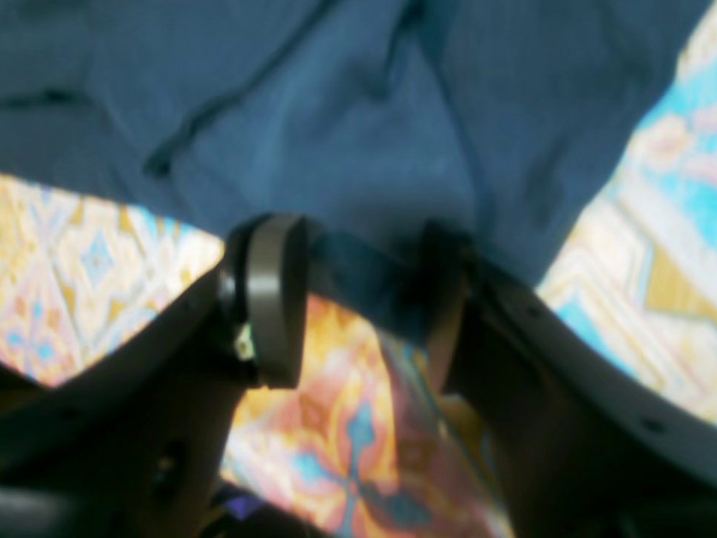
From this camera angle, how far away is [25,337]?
0.276 meters

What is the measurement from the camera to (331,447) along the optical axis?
0.531 feet

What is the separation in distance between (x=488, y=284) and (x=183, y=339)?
61 millimetres

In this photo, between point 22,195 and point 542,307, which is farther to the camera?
point 22,195

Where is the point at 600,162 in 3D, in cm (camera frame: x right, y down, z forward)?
(6.6, -2.9, 11.2)

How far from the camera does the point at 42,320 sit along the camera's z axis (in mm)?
267

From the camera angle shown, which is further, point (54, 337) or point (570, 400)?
point (54, 337)

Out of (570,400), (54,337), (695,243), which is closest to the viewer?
(570,400)

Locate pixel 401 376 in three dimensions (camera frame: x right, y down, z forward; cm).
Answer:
(1.6, 3.9, 14.8)

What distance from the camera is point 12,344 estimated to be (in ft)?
0.934

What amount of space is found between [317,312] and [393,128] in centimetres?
7.7

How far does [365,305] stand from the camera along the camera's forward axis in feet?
0.441

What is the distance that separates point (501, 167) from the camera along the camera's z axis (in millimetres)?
118

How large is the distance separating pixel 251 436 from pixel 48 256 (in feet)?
0.643

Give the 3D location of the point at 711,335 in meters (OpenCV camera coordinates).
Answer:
(0.093, 0.017, 0.107)

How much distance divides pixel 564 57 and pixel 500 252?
0.055 meters

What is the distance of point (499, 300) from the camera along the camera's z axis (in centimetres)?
8.2

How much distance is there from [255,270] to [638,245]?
0.343 ft

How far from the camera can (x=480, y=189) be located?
12.0cm

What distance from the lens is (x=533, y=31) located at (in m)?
0.116

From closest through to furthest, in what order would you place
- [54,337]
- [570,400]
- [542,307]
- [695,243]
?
[570,400], [542,307], [695,243], [54,337]

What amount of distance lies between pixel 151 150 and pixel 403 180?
11.4cm

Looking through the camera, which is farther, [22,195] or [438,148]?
[22,195]
